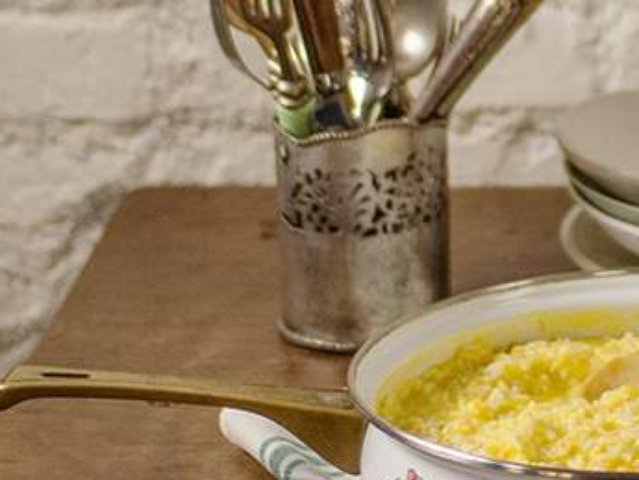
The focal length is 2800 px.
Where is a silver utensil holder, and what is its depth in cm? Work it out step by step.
Location: (360, 230)
Opposite edges: (328, 351), (391, 121)
Apparent span = √((391 - 328)² + (351 - 121)²) = 238 px
Physical span ≈ 12.0 cm
Depth = focal length · physical span / apparent span = 2800 · 12.0 / 238 = 141.2 cm
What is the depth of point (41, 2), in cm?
170.0
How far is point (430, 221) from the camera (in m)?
1.419
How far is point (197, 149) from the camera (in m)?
1.736
